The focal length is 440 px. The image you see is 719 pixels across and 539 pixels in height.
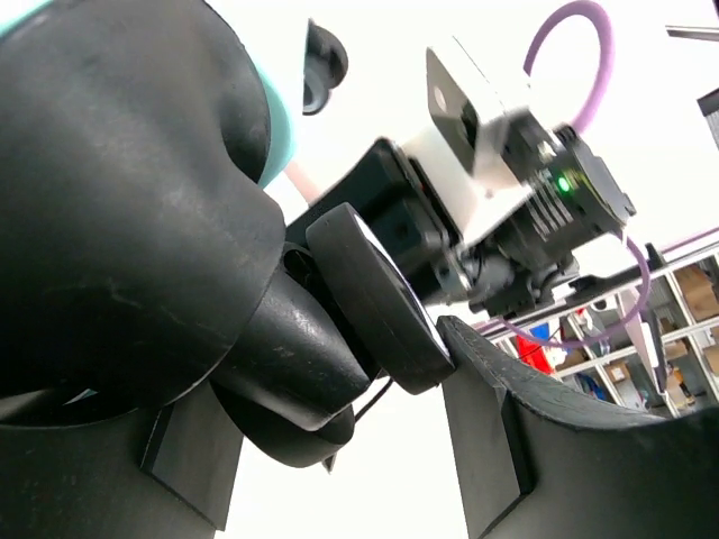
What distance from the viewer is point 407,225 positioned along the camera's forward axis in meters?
0.187

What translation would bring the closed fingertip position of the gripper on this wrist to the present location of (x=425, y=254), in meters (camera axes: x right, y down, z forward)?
(0.033, -0.026, 0.042)

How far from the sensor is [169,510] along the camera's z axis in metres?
0.083

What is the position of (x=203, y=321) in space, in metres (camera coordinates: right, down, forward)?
(-0.025, 0.007, 0.070)

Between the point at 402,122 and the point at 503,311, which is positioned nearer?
the point at 503,311

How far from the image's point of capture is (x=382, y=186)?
19.4 cm

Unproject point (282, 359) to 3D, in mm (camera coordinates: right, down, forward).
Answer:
(-16, 17, 90)

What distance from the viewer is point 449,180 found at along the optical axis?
0.647 feet

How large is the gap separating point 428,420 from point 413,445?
0.272 ft

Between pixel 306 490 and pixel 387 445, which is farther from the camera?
pixel 387 445

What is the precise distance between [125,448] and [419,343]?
0.072 metres

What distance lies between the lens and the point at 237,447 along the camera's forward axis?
0.413 feet

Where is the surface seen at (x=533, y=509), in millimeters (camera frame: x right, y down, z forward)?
(28, 38, 71)

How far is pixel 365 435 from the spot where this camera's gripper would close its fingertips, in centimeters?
44.2

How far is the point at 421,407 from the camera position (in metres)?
0.724

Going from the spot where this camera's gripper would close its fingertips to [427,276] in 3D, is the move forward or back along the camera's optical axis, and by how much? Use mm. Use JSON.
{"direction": "forward", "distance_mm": 60}

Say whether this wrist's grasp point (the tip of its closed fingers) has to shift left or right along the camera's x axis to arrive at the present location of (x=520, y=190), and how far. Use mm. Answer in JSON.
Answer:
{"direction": "right", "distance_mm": 74}

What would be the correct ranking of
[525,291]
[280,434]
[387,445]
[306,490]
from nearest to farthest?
1. [280,434]
2. [525,291]
3. [306,490]
4. [387,445]

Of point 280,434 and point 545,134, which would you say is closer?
point 280,434

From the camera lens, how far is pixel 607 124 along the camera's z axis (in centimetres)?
65.1

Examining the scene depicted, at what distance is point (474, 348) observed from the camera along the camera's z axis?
110 mm

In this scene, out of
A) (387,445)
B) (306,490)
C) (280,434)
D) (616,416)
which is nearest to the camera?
(616,416)

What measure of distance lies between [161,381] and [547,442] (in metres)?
0.060

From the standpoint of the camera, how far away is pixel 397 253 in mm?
188

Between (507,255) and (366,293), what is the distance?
0.178m

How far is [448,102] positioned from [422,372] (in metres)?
0.117

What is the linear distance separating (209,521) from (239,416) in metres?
0.025
